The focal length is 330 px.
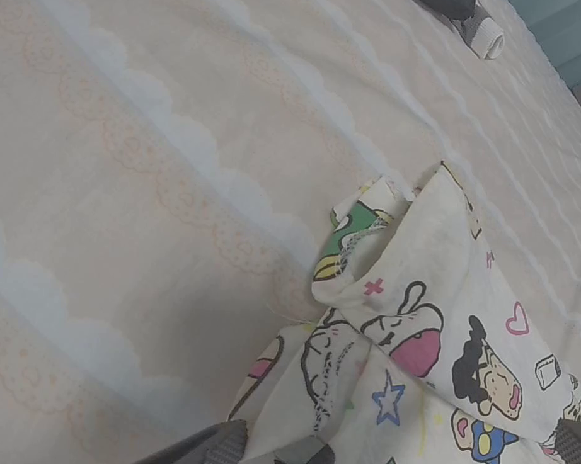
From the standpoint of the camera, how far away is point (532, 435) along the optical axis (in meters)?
0.126

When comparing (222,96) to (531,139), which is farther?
(531,139)

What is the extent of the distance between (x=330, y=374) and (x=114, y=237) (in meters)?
0.088

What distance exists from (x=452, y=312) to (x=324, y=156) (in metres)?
0.098

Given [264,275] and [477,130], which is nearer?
[264,275]

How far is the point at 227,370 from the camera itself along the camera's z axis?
0.366ft

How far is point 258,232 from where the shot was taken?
13.6 centimetres

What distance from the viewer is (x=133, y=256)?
0.112m

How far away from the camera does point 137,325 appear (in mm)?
105

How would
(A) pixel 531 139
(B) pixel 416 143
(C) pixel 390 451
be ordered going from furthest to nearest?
1. (A) pixel 531 139
2. (B) pixel 416 143
3. (C) pixel 390 451

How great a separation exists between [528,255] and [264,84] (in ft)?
0.850

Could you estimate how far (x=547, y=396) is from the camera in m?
0.150

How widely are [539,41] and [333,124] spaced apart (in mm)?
1436

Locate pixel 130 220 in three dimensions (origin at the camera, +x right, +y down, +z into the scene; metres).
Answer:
(-0.056, -0.005, 0.116)

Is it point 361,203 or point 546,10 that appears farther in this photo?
point 546,10

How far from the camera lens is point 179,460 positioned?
2.62 inches

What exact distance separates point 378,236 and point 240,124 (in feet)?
0.258

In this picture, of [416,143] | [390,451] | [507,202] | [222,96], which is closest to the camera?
[390,451]

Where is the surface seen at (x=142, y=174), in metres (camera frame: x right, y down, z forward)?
(-0.055, -0.021, 0.123)

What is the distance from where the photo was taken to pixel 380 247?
12.4 centimetres

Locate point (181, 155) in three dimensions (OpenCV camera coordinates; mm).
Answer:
(-44, -30, 132)

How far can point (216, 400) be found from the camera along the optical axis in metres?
0.106

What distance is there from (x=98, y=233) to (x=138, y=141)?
0.124 feet
